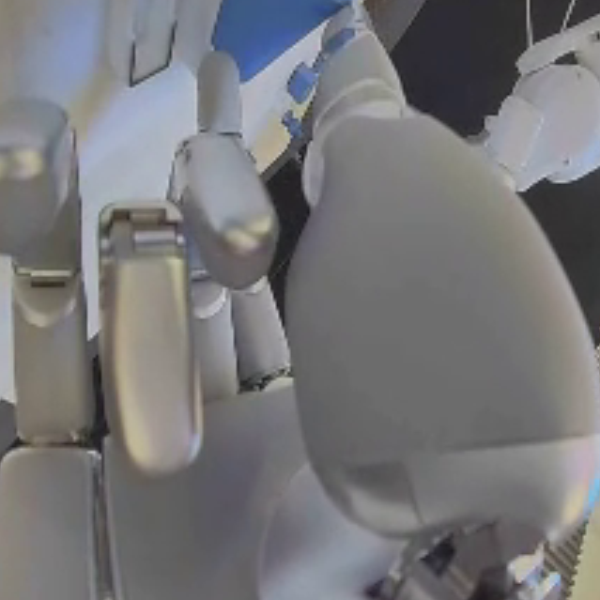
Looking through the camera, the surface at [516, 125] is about 27 centimeters away.
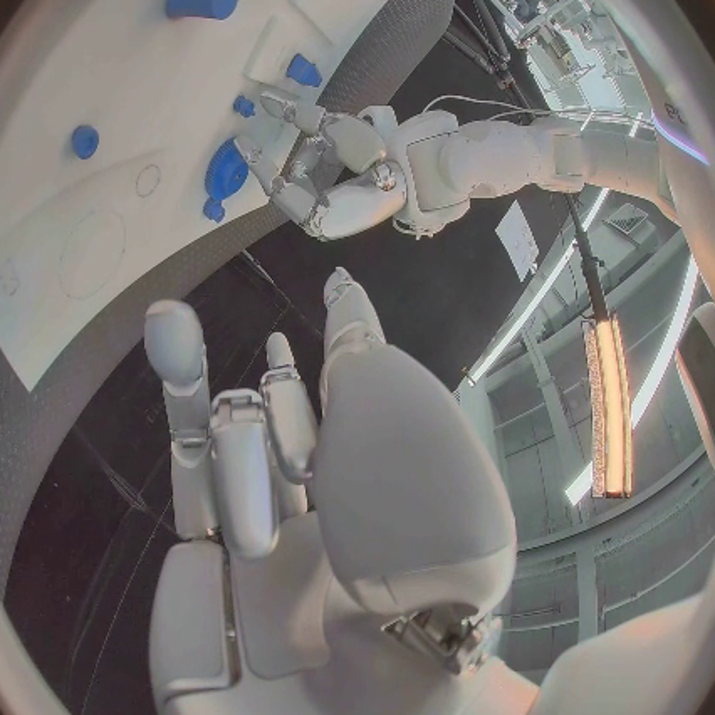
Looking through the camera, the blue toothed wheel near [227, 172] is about 18 centimeters away.
